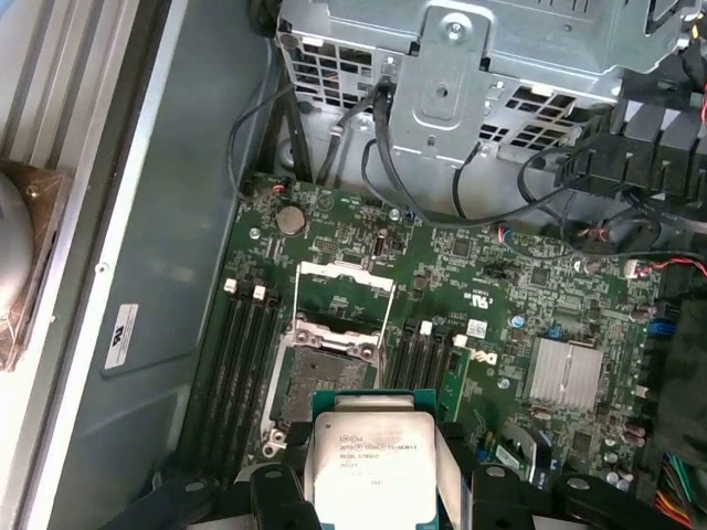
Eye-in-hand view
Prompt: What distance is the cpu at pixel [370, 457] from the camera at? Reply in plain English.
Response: The cpu at pixel [370, 457] sits about 15.2 centimeters away.

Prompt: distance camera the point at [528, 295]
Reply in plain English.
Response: About 30.8 centimeters.

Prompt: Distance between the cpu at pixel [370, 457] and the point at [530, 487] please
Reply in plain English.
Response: Roughly 5.8 centimeters.

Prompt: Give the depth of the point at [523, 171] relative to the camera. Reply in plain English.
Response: Close to 30.2 centimeters.

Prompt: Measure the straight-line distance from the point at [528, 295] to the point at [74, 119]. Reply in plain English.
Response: Looks like 37.4 centimeters.

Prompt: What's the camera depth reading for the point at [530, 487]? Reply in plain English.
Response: Around 11.0 centimeters.

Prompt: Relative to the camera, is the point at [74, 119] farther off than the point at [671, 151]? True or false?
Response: True.

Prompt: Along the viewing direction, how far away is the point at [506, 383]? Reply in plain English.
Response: Roughly 30.3 centimeters.

